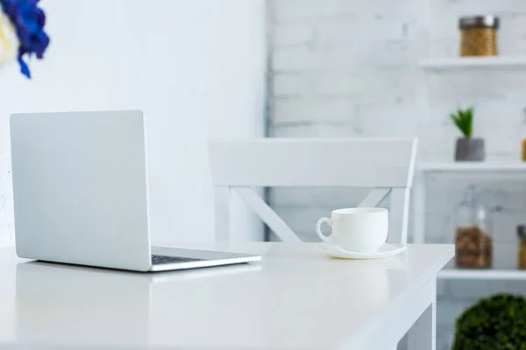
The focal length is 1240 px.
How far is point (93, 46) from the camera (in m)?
2.809
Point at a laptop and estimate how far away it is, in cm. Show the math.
Position in the image: (90, 194)
Opposite edges: (10, 122), (194, 268)
Size in pixels = √((194 - 10)² + (268 - 122)²) = 235 px
Actual size ≈ 37.5 cm
Depth = focal length · actual size / size in pixels = 1240 · 37.5 / 235 = 197.9 cm
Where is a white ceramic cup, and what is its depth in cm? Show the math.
Position in the image: (357, 228)
Opposite edges: (316, 229), (388, 227)
Size in pixels = √((388 - 316)² + (229 - 227)²) = 72 px
Actual size ≈ 12.4 cm
Depth = focal length · actual size / size in pixels = 1240 · 12.4 / 72 = 213.6 cm
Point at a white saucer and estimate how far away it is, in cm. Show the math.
Position in the image: (362, 255)
Opposite edges: (321, 249), (406, 248)
Size in pixels = √((406 - 321)² + (249 - 248)²) = 85 px
Actual size ≈ 14.5 cm
Depth = focal length · actual size / size in pixels = 1240 · 14.5 / 85 = 211.5 cm
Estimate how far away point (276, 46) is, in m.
4.375
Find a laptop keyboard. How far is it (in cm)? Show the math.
Position in the image: (171, 260)
Opposite edges: (152, 260), (202, 259)
Size in pixels = √((202 - 152)² + (260 - 259)²) = 50 px
Actual size ≈ 8.1 cm
Depth = focal length · actual size / size in pixels = 1240 · 8.1 / 50 = 200.9 cm
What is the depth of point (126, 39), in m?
3.004
